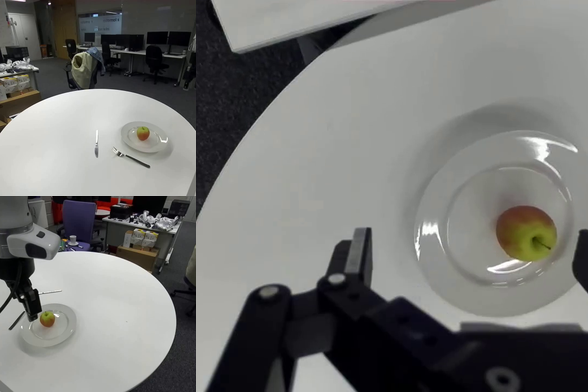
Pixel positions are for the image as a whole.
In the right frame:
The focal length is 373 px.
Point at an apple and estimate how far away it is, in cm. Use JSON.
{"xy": [525, 233], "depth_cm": 42.2}
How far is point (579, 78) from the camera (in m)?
0.455
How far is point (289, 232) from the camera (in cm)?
46.8
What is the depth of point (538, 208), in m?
0.443
